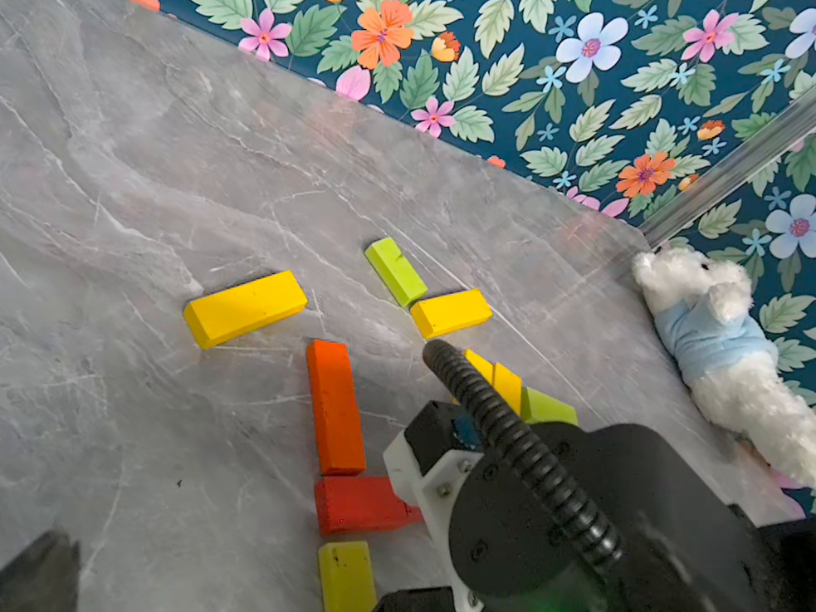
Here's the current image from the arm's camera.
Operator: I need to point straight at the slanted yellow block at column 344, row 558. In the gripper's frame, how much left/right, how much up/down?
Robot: 0.8 centimetres to the left, then 21.7 centimetres down.
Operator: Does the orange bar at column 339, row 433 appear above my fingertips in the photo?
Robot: Yes.
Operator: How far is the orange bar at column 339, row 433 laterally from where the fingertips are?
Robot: 1.4 centimetres to the left.
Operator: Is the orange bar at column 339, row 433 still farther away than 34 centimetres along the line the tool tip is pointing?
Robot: No.
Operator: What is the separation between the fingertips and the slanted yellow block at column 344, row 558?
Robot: 26.5 centimetres.
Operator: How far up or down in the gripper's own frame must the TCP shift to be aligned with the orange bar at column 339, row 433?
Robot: 19.1 centimetres down.
